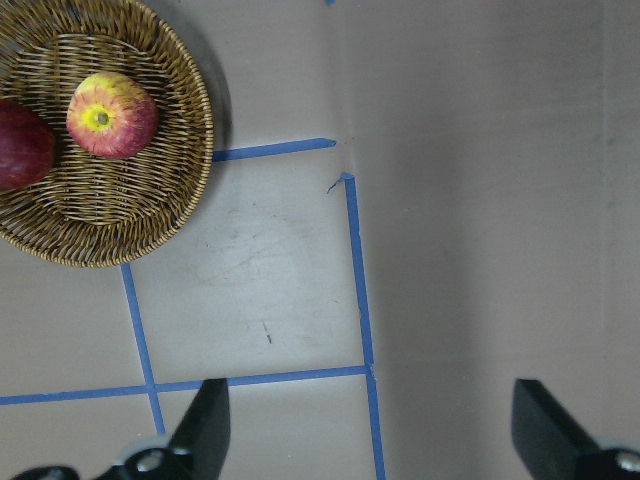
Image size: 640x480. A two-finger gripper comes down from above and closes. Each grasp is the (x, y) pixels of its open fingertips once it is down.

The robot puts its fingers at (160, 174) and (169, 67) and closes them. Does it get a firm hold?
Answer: No

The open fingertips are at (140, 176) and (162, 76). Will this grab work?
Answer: No

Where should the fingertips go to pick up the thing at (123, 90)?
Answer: [[119, 169], [122, 62]]

